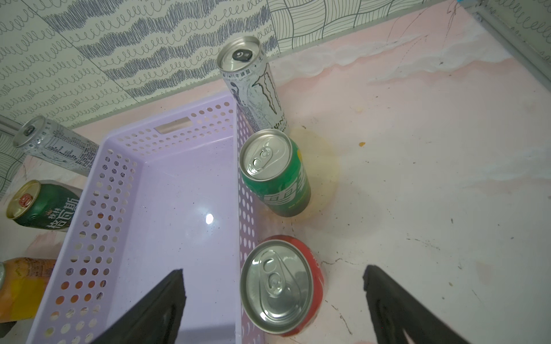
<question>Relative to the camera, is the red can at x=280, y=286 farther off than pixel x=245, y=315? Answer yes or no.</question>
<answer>no</answer>
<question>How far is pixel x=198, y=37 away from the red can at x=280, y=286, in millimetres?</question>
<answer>My estimate is 470 mm.</answer>
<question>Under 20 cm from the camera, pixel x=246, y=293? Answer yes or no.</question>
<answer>yes</answer>
